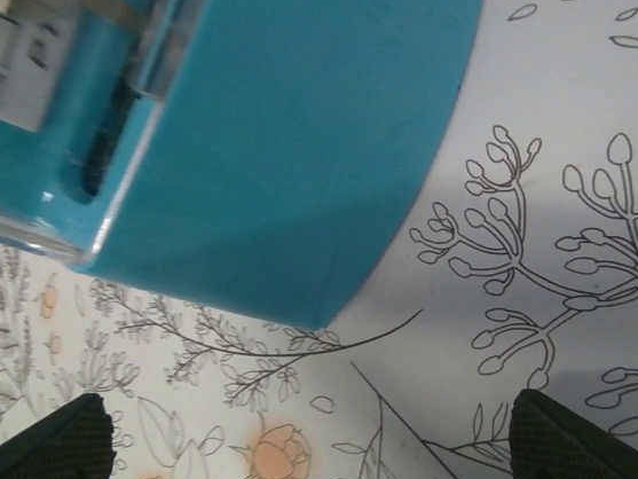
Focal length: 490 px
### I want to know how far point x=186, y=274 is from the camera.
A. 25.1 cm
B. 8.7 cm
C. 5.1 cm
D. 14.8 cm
B

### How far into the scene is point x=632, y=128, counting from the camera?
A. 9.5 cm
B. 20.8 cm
A

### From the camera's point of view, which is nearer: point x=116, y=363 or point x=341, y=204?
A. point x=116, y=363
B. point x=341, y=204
B

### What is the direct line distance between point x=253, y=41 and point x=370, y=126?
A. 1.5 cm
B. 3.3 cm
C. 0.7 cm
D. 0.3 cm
B

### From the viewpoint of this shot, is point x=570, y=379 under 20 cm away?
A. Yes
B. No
A

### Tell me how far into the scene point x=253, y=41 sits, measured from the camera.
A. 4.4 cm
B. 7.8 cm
B

